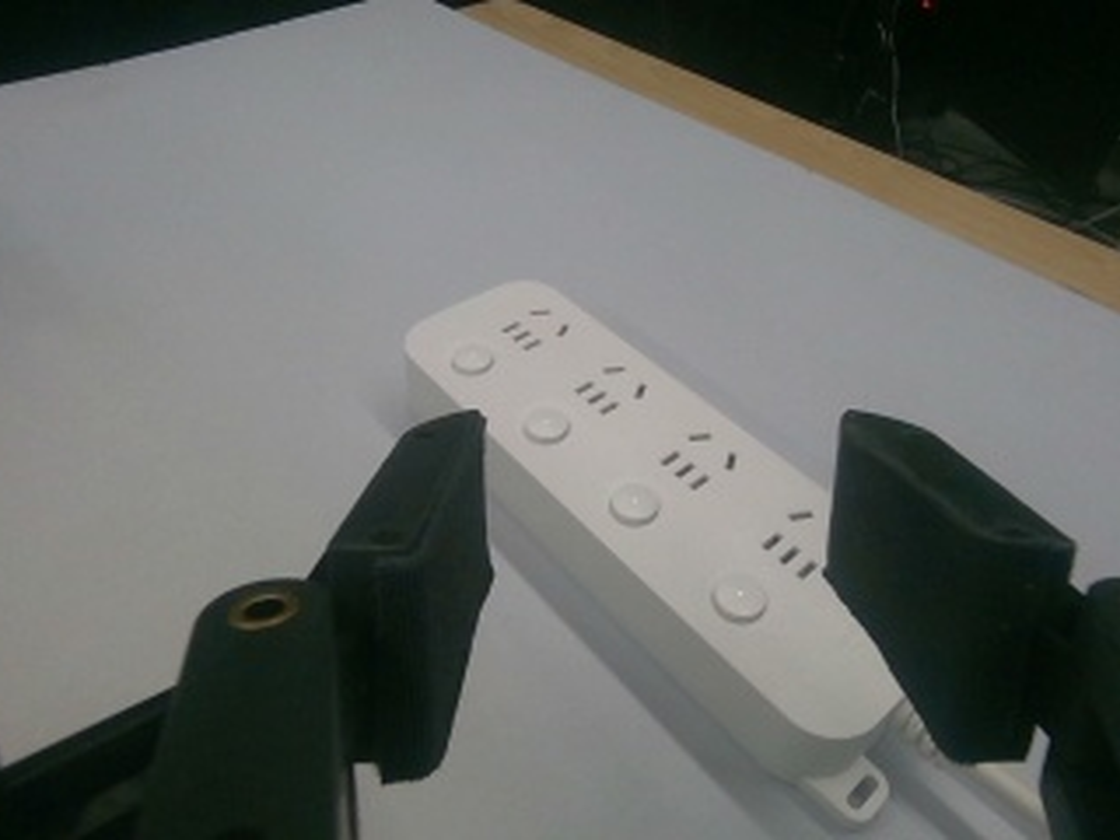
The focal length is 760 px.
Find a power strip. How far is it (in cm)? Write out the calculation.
Position in the image: (677, 516)
Opposite edges: (605, 608), (766, 448)
Apparent span = √((766 − 605)² + (608 − 448)²) = 227 px
Physical span ≈ 7.2 cm
Distance from the camera = focal length × physical span / apparent span = 760 × 7.2 / 227 = 24.1 cm
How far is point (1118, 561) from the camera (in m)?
0.258
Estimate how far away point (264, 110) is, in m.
0.462
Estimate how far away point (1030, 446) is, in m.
0.293
